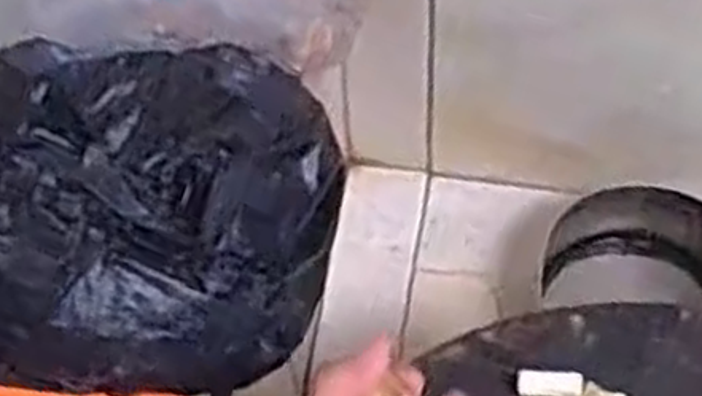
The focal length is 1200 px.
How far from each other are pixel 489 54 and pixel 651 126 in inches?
5.67

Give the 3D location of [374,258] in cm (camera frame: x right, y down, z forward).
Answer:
(2.0, 5.1, 100.4)

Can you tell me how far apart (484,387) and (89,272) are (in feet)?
0.67

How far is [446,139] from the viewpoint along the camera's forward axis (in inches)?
39.03

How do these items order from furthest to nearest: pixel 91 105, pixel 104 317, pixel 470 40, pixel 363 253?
pixel 363 253
pixel 470 40
pixel 91 105
pixel 104 317

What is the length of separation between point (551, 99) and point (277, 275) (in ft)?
1.22

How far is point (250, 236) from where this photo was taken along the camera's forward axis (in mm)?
645

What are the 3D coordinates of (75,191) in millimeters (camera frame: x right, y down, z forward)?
(-136, -3, 591)

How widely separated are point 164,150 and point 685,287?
472mm

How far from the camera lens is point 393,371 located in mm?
447

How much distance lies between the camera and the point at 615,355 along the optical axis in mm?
604

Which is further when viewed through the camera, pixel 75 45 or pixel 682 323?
pixel 75 45

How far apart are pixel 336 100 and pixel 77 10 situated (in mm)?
359

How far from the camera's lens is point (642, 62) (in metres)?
0.90

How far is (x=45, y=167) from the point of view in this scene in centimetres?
59.1

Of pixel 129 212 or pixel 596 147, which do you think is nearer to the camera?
pixel 129 212

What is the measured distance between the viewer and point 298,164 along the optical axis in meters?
0.68

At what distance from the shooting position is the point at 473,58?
2.992ft

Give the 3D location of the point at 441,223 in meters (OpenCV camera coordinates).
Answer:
(0.078, 0.022, 1.031)

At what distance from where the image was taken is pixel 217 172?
0.63 m

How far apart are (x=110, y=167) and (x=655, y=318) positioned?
0.29m

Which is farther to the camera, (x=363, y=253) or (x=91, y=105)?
(x=363, y=253)

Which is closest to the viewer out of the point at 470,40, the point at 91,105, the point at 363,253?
the point at 91,105
